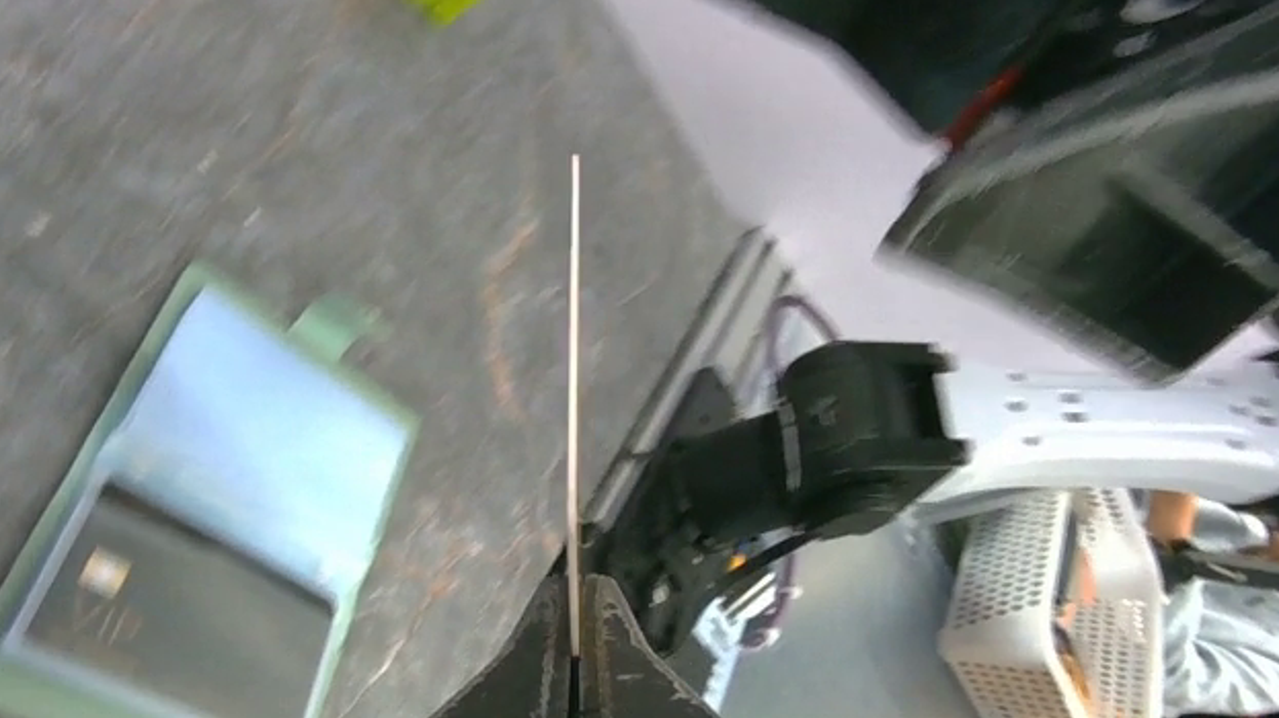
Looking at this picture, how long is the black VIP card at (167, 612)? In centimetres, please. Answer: About 8.2 cm.
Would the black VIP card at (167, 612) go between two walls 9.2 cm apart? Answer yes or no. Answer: Yes.
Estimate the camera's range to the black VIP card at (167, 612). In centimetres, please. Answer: About 25.8 cm.
